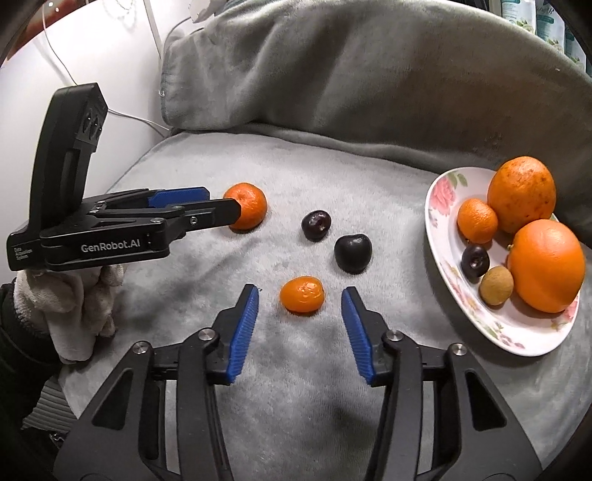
- camera-to-dark cherry at [475, 261] distance: 4.8 inches
- closer: the small kumquat at [302, 294] or the point at [167, 103]: The small kumquat at [302, 294]
- sensor-to-small mandarin at [477, 219] distance: 5.2 inches
- the point at [215, 170] range from camera: 10.5 inches
- spatial distance the dark cherry at [475, 261] to the small kumquat at [302, 294]: 4.8 inches
- d(the point at [462, 186], the small mandarin at [477, 219]): 1.9 inches
- farther from lens, the point at [462, 186] or the point at [219, 379]: The point at [462, 186]
- the point at [426, 153] to the point at [346, 54] depth separation: 1.5 inches
